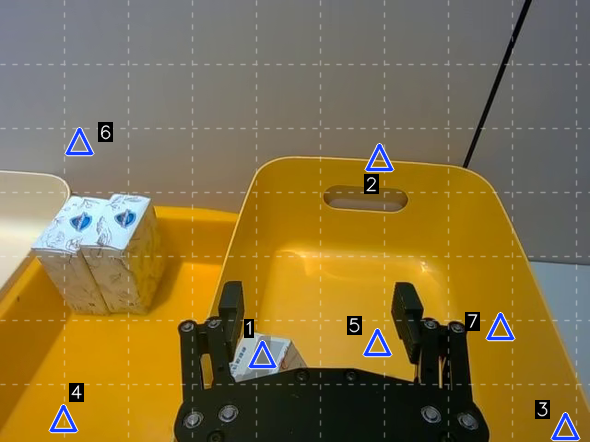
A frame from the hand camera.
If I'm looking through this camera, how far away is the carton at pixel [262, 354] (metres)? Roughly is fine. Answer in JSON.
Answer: {"value_m": 0.22}
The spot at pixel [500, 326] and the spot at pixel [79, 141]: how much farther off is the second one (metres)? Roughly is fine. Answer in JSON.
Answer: {"value_m": 0.08}
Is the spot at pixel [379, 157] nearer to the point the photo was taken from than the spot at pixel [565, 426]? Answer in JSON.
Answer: {"value": false}
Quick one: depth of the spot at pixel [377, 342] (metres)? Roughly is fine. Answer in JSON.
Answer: {"value_m": 0.33}
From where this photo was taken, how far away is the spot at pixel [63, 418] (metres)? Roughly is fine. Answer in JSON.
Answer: {"value_m": 0.28}
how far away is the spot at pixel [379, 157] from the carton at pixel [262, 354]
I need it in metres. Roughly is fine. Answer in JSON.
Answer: {"value_m": 0.20}
